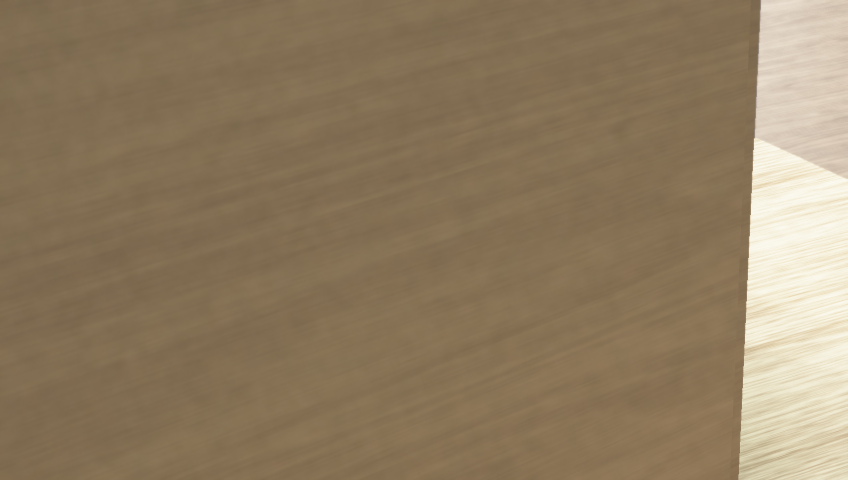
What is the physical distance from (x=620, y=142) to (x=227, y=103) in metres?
0.113

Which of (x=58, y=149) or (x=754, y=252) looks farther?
(x=754, y=252)

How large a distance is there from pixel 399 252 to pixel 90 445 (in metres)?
0.080

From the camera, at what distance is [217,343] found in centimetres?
33.6

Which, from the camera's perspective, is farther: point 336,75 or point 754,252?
point 754,252

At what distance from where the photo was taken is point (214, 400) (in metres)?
0.340

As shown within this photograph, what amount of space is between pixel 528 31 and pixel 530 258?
0.055 meters

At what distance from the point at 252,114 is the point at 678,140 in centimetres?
12.7

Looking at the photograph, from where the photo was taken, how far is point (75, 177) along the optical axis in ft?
0.999

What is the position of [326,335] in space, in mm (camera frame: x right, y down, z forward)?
(-21, 21, 354)

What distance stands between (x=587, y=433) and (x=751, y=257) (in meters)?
0.345

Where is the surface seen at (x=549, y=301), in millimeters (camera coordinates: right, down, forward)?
(30, 15, 394)

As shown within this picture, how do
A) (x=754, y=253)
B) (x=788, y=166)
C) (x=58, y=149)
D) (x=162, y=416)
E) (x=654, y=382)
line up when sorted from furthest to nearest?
(x=788, y=166), (x=754, y=253), (x=654, y=382), (x=162, y=416), (x=58, y=149)

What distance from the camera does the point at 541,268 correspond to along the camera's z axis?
1.276ft

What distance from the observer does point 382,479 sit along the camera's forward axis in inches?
14.84

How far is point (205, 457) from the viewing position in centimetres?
34.3

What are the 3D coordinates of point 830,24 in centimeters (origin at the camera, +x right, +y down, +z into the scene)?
(111.5, -59.1, 446.1)

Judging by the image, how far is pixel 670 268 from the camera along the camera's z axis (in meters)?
0.418

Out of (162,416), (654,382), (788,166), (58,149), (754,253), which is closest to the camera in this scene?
(58,149)

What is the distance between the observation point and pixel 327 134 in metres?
0.338

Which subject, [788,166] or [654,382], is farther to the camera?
[788,166]

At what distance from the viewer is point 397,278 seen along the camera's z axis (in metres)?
0.362
